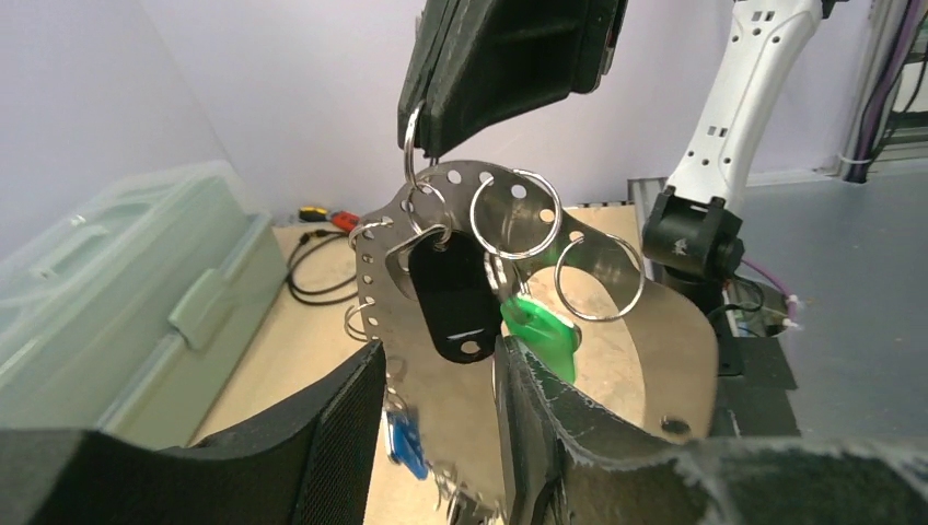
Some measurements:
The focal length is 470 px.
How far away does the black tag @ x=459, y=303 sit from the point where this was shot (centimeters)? Approximately 14.0 centimeters
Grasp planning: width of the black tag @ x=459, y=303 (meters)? Approximately 0.021 meters
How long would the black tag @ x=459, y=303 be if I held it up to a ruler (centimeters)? Approximately 4.2 centimeters
